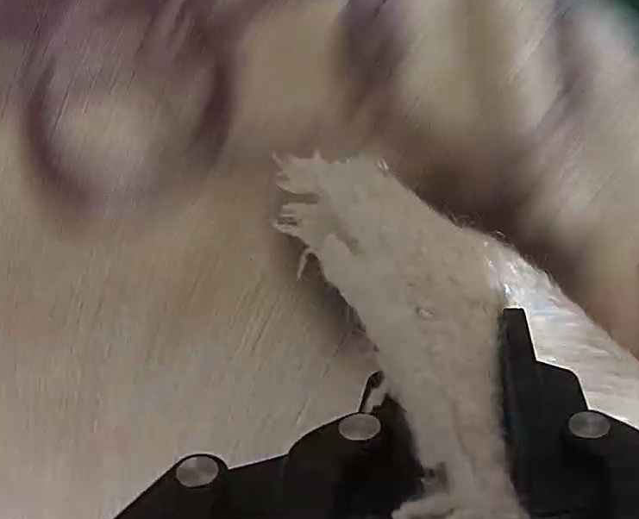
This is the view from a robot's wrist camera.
Q: How far is the spot at pixel (170,82) from me, looking through this camera?
(1) 528 mm (2) 200 mm (3) 325 mm
A: 2
Q: checking depth order, the spot at pixel (585,438) or the spot at pixel (338,130) nearer the camera?
(1) the spot at pixel (338,130) (2) the spot at pixel (585,438)
A: 2
Q: So how far away from us is the spot at pixel (297,312) in this picture?
(1) 194 mm (2) 107 mm (3) 353 mm (4) 59 mm
A: 1
Q: Tell me the distance from the viewpoint to the spot at pixel (240,412).
(1) 99 mm (2) 187 mm (3) 352 mm
A: 2
Q: Tell me the distance from the camera to the spot at pixel (499,89).
(1) 131 mm (2) 214 mm
A: 2
